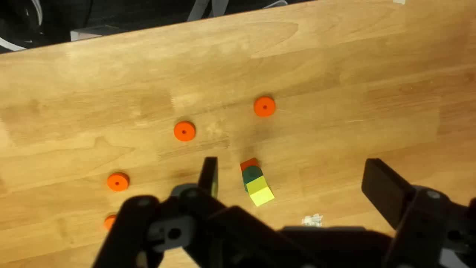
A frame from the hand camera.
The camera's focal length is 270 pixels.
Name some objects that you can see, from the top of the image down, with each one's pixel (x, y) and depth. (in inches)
1. orange round disc: [264, 106], 19.0 in
2. orange round disc: [183, 131], 18.9 in
3. red block: [253, 161], 20.4 in
4. green block: [250, 173], 19.0 in
5. orange round disc: [118, 181], 19.5 in
6. yellow cube: [259, 190], 17.5 in

